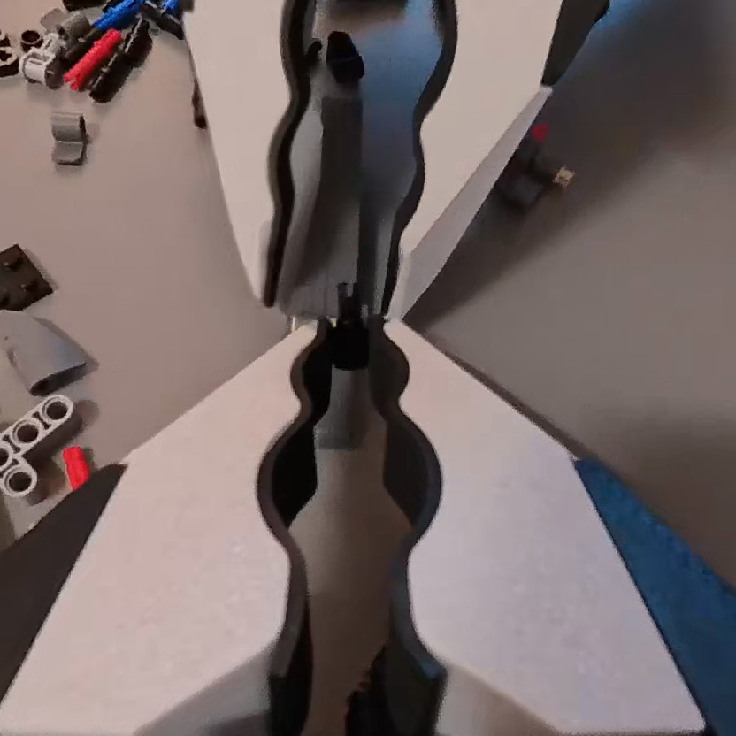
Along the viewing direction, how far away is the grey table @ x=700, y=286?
21.1 cm
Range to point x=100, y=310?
18.4 cm
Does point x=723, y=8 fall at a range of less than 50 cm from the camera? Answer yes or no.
yes
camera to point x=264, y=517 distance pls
8.5 cm
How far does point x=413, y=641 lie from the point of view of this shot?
7.0 cm
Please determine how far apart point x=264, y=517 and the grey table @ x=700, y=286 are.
17.1 cm
